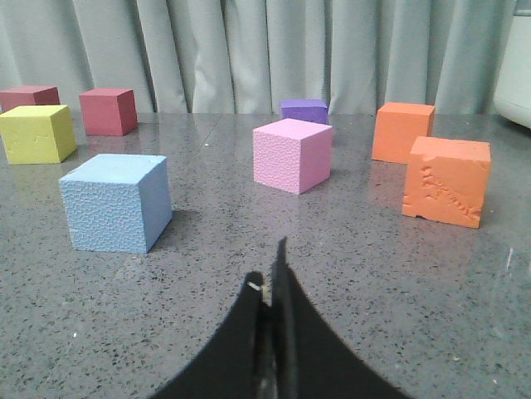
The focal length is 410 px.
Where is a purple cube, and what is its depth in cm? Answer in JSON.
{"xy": [310, 110], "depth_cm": 53.5}
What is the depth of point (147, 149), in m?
0.563
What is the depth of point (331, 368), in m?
0.069
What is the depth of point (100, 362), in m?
0.219
